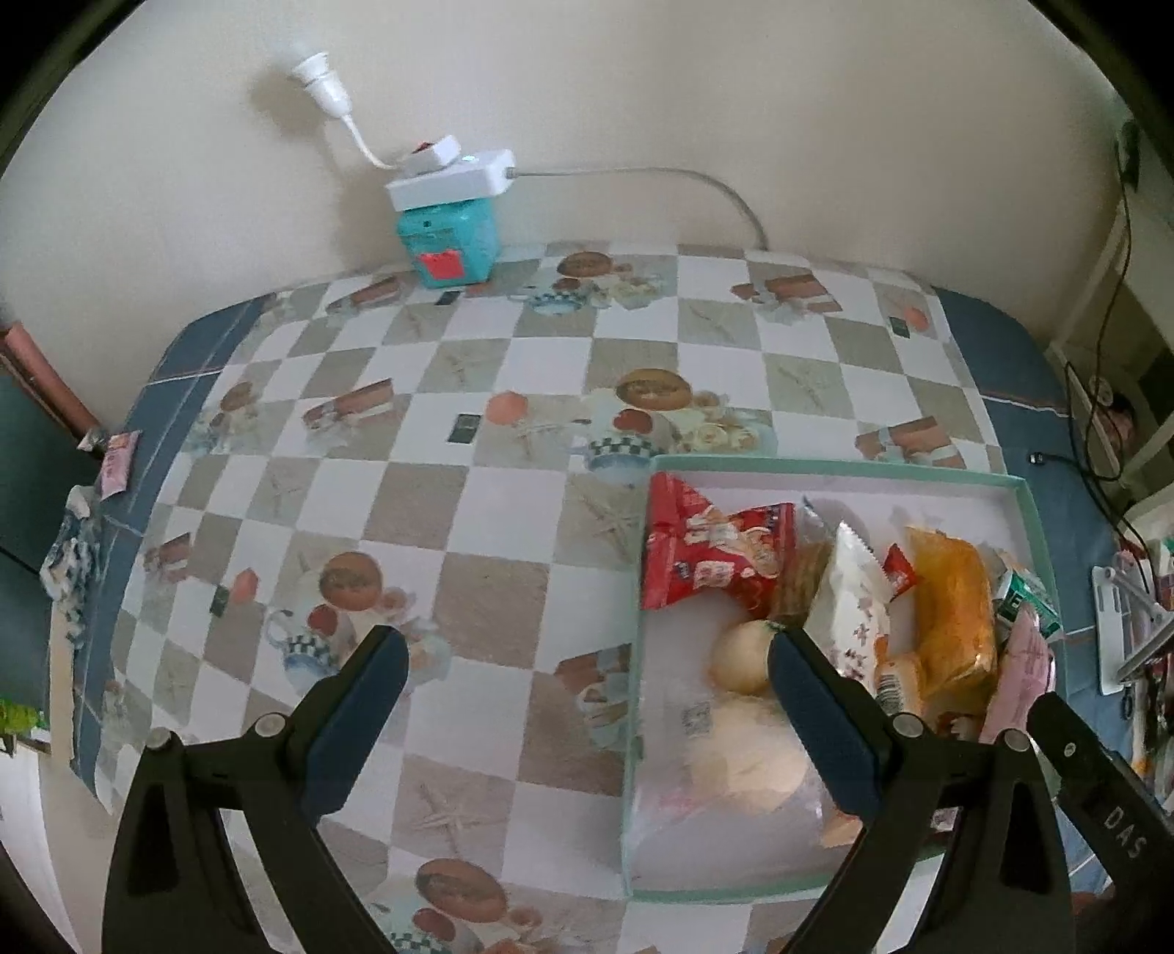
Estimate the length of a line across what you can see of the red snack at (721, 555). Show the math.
Actual size ≈ 6.6 cm
Opposite edges: (647, 539), (778, 568)
Size in the image = √((778 − 647)² + (568 − 539)²) = 134 px
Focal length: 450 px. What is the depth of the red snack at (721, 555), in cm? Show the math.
Distance from the camera = focal length × actual size / size in the image = 450 × 6.6 / 134 = 22.2 cm
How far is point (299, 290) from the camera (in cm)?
44.5
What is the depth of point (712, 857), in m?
0.168
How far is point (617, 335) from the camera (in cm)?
33.6
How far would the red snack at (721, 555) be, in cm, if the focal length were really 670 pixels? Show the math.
Distance from the camera = focal length × actual size / size in the image = 670 × 6.6 / 134 = 33.0 cm
